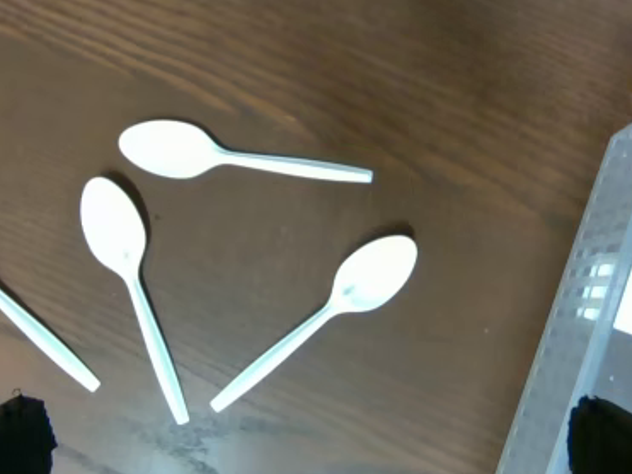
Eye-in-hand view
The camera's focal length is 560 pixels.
- depth to the spot at pixel [278, 138]: 37.8 centimeters
- the spot at pixel [86, 416] z distance from camera: 35.7 centimeters
- measured depth of the spot at pixel [74, 179]: 37.1 centimeters
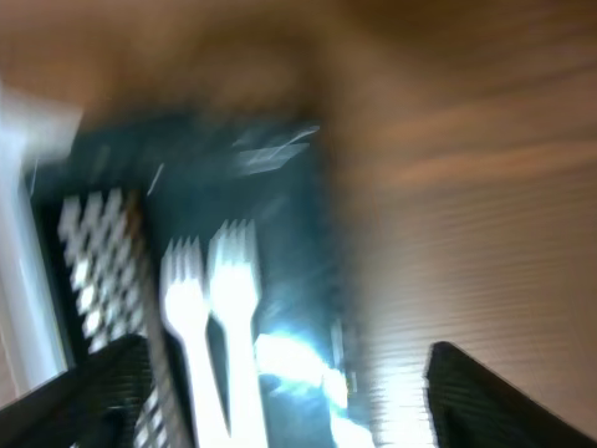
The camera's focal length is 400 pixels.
- depth to the spot at pixel [151, 418]: 22.6 centimeters
- the spot at pixel [469, 244] z distance from camera: 22.6 centimeters
- measured depth of the spot at pixel [215, 81]: 22.9 centimeters
